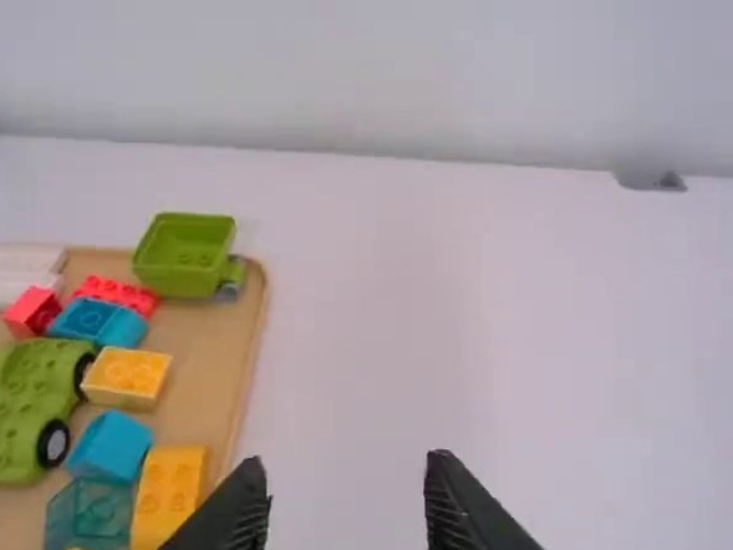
Euclidean distance to the translucent teal block seen at column 90, row 515 from fingertips ... 22.8 cm
finger-to-yellow brick seen at column 126, row 378 gap ... 25.3 cm
gripper tip distance to the green car seen at column 9, row 438 ... 26.7 cm
